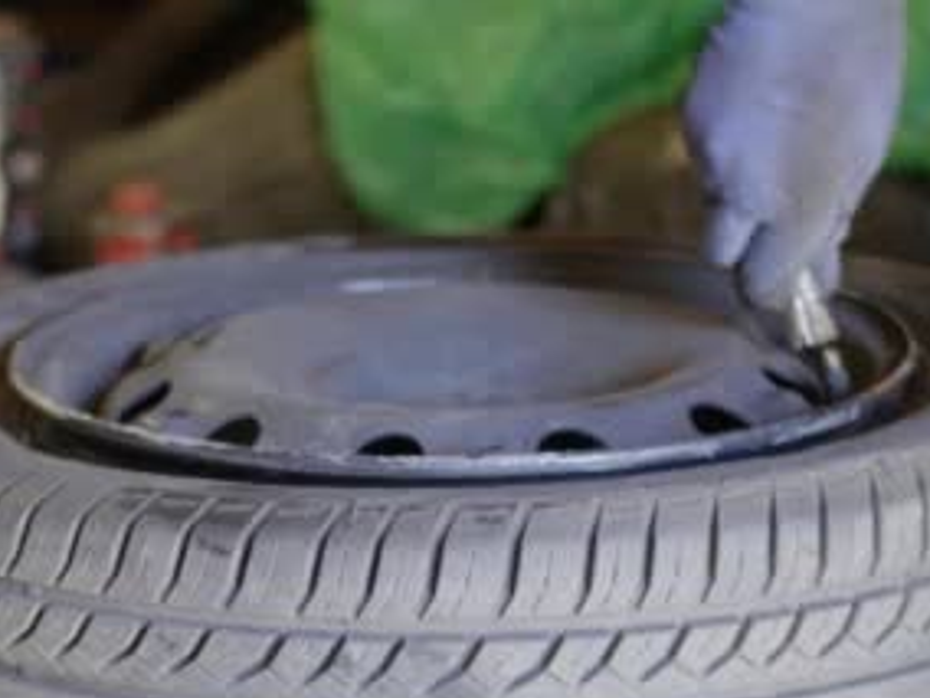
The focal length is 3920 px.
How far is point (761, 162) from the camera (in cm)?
187.5
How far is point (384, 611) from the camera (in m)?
1.595
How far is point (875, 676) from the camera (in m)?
1.639
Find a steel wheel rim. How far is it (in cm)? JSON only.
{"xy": [188, 316], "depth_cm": 201.7}
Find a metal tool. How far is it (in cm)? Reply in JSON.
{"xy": [813, 335], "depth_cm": 189.1}
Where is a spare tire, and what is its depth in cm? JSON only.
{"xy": [460, 607], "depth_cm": 159.0}
